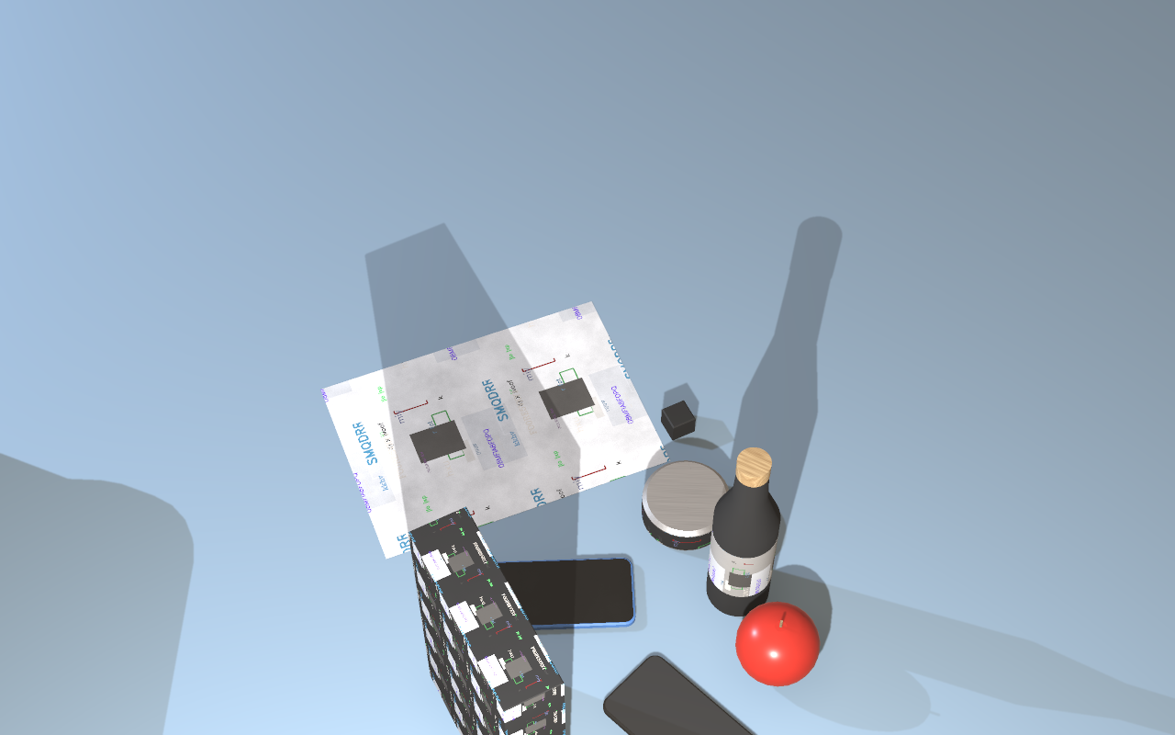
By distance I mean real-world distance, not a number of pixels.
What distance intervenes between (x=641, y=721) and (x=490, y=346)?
445mm

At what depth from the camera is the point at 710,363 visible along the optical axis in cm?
203.1

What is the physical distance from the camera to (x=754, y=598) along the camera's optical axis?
6.054 feet

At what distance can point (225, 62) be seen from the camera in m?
2.264

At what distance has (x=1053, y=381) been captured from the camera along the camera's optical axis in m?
2.019

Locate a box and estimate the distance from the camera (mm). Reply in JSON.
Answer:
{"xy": [481, 636], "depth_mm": 1557}

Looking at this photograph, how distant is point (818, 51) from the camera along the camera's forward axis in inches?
89.46

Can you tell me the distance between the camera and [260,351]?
2.040 metres

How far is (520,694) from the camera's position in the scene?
1530mm

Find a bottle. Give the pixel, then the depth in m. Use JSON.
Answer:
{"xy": [744, 538], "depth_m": 1.751}

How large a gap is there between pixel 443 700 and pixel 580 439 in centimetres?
31.1

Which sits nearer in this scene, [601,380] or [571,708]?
[571,708]

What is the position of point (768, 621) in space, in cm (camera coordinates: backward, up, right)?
(-179.0, -22.9, 16.4)

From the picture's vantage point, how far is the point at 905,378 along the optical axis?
202.1cm

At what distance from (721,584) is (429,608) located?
0.994ft

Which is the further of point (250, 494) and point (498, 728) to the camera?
point (250, 494)

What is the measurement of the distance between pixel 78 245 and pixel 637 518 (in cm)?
68.0

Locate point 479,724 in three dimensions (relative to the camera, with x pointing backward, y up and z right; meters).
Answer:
(-1.667, -0.300, -0.091)
